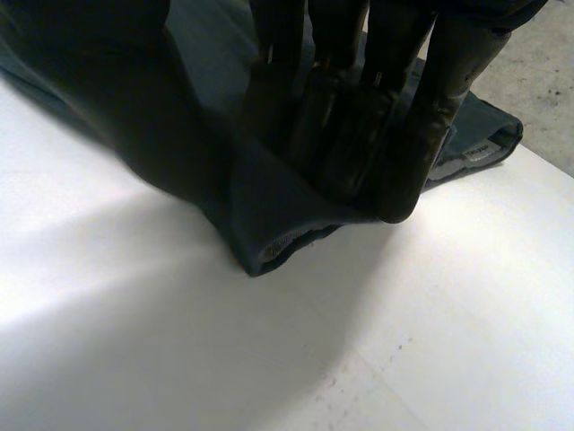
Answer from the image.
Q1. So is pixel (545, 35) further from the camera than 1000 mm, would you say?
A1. nope

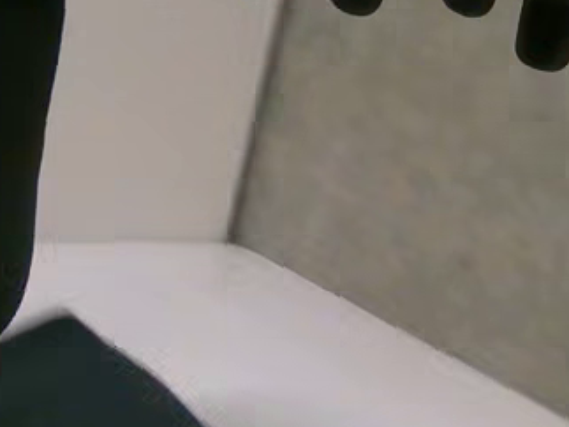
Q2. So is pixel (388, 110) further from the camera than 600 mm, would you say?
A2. yep

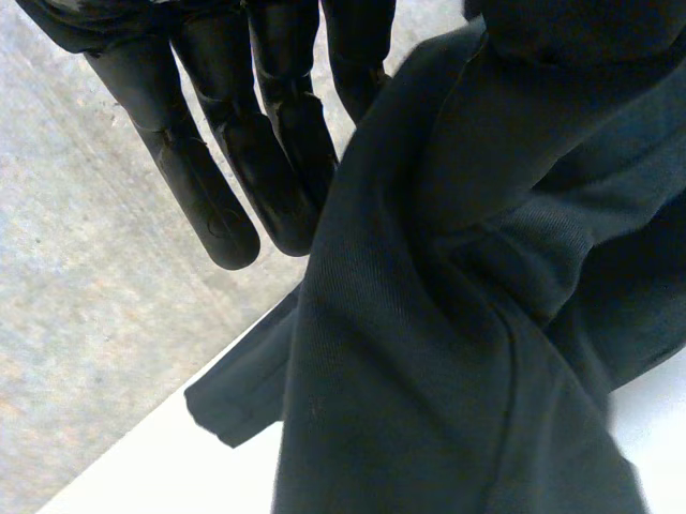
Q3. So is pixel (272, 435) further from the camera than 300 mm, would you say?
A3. yep

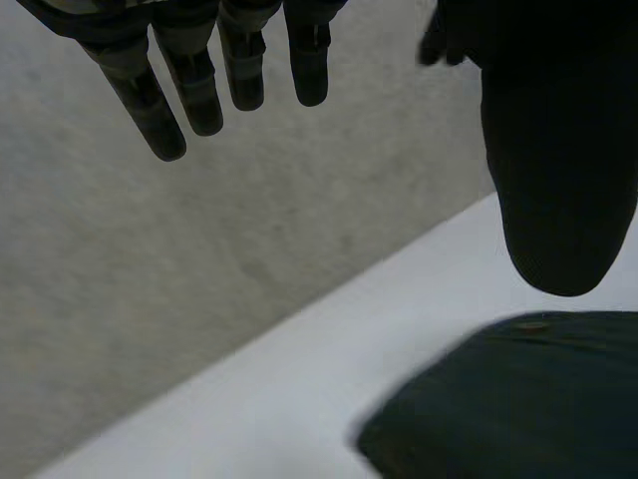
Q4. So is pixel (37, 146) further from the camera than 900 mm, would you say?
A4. nope

